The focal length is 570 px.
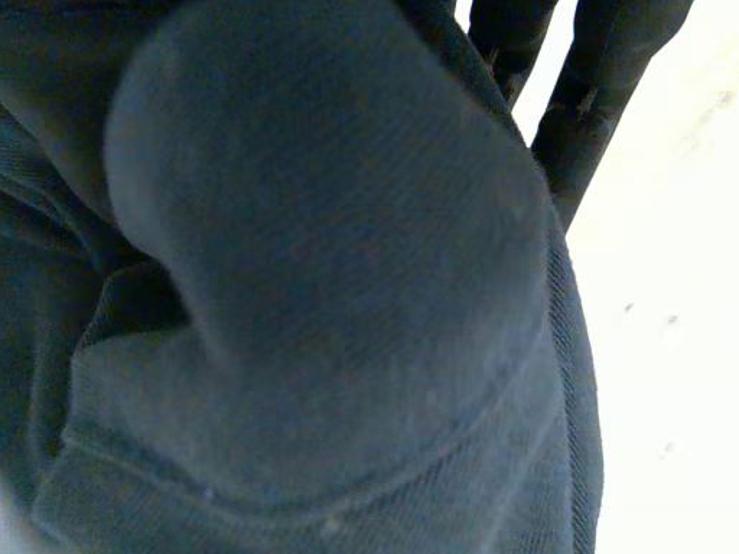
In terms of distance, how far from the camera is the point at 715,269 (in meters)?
0.552

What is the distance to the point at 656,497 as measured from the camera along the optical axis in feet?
1.789

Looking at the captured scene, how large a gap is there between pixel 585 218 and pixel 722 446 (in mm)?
248

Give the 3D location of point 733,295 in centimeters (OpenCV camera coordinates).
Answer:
(33.8, 1.7, 54.2)

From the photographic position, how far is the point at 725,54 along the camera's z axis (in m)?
0.574

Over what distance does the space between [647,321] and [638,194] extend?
12.9 centimetres

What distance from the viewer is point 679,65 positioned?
591 mm

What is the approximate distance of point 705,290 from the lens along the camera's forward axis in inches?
21.77

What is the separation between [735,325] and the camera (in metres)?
0.538

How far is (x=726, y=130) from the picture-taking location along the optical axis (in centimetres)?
56.4

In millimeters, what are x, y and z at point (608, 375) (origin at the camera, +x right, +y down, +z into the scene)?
(237, 98, 578)

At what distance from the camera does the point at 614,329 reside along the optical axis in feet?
1.908

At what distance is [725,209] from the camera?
55.5 centimetres

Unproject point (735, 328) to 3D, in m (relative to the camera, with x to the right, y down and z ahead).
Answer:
(0.336, 0.047, 0.538)

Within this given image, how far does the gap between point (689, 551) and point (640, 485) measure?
65 mm
